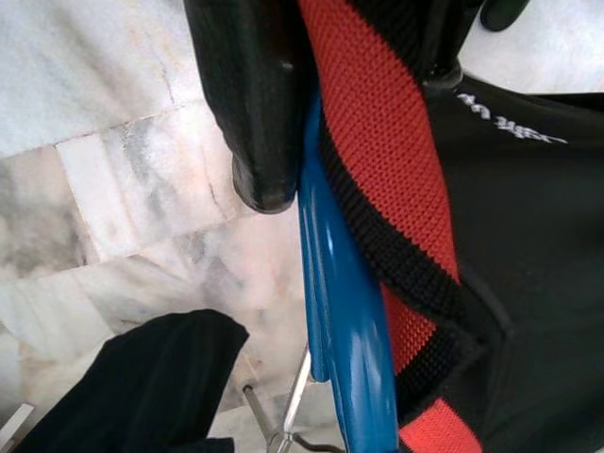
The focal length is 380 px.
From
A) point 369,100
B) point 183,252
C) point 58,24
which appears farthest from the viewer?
point 183,252

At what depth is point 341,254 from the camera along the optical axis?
60 millimetres

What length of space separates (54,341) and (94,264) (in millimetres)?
366

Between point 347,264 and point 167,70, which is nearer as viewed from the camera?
point 347,264

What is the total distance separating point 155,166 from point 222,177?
0.525 feet

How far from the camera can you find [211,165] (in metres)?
0.868

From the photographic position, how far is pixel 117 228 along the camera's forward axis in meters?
0.961

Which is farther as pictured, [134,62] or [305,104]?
[134,62]

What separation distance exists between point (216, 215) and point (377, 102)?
89.9cm

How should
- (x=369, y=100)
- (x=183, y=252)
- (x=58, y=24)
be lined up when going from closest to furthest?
(x=369, y=100), (x=58, y=24), (x=183, y=252)

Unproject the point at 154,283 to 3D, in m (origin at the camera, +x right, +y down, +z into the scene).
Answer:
(-0.409, 0.140, 1.033)

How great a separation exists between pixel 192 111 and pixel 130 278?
507 millimetres

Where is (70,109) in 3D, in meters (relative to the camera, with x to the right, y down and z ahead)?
(-0.521, -0.279, 0.833)

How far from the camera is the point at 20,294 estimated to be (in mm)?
1091

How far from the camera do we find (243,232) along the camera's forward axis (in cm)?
94.2

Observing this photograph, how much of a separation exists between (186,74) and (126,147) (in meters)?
0.227

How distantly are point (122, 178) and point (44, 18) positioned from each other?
1.154ft

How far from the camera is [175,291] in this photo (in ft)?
3.414

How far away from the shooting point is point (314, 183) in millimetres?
63

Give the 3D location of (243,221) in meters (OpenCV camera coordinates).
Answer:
(-0.144, -0.029, 0.928)

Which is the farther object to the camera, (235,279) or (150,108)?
(235,279)

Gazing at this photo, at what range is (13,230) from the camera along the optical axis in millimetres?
990

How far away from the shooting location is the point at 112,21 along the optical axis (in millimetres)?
747
